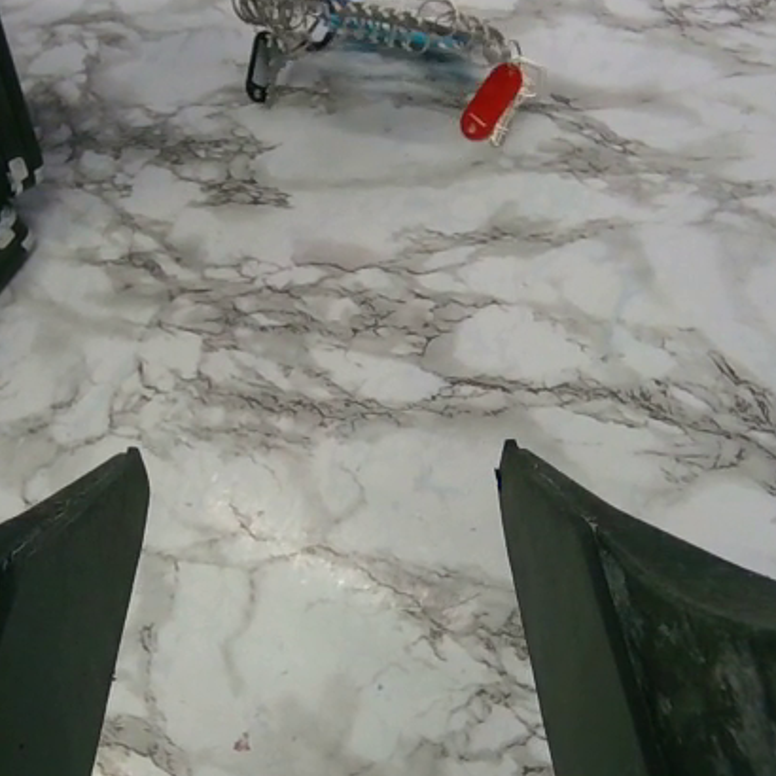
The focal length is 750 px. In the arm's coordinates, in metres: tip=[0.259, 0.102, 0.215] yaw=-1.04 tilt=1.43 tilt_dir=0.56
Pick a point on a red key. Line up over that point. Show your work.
Red key: pixel (500, 89)
Spot straight below the gripper: (448, 657)
Offset right in the image ~ 0.061 m
Offset up in the image ~ 0.309 m
Image right, in the arm's axes = (cos(yaw), sin(yaw)) = (cos(-1.04), sin(-1.04)) = (0.506, -0.862)
Image up, in the arm's axes = (-sin(yaw), cos(yaw)) = (0.862, 0.506)
Move = offset right * image right + offset up * image up = 0.061 * (0.506, -0.862) + 0.309 * (0.862, 0.506) = (0.297, 0.104) m
Target = tip + move = (0.259, 0.102) + (0.297, 0.104) = (0.556, 0.206) m
Length of the move = sqrt(0.297**2 + 0.104**2) = 0.315 m
Lined up before the move (within 0.02 m)? 0.315 >= 0.02, so no
